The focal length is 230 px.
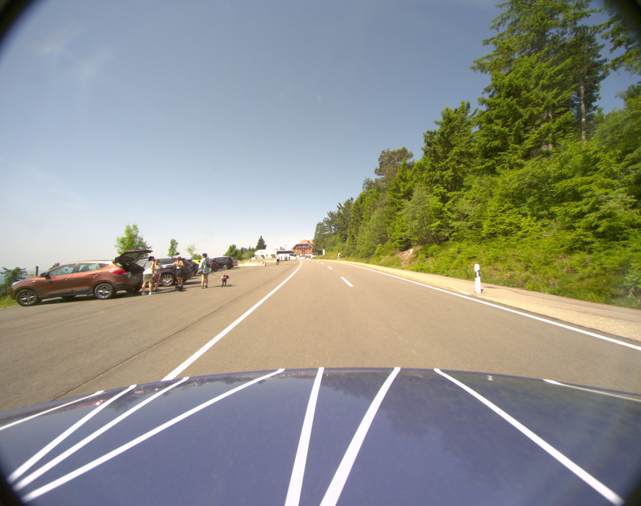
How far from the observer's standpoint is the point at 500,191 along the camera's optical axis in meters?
13.6

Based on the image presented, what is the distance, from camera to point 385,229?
33234 mm

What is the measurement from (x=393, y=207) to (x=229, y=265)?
24.0m

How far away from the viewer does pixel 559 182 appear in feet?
39.6

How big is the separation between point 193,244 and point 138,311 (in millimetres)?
30748

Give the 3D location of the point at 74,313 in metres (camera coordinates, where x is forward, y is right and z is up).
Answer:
(7.57, -8.31, -1.94)

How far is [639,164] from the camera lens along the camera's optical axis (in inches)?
322

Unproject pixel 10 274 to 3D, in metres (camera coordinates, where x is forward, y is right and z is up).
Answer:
(77.78, -107.54, -6.72)

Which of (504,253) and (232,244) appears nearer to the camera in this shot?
(504,253)

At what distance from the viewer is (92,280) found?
29.6ft

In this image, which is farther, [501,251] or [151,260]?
[501,251]

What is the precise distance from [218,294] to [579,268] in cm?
1391

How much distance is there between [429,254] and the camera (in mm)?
19638

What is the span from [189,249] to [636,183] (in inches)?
1588

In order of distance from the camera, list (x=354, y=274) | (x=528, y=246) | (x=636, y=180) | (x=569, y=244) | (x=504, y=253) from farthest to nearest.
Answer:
1. (x=354, y=274)
2. (x=504, y=253)
3. (x=528, y=246)
4. (x=569, y=244)
5. (x=636, y=180)

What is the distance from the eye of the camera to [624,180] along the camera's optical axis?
8.13 m

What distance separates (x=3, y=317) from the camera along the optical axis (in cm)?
774

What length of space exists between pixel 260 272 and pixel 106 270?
12.6 meters

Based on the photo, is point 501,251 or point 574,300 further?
point 501,251

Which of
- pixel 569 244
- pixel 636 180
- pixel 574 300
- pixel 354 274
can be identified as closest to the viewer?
pixel 574 300

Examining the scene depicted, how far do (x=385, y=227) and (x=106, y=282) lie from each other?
30.9 m

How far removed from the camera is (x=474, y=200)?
18279mm

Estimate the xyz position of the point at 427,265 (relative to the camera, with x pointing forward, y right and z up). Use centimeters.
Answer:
(1670, 783, -74)
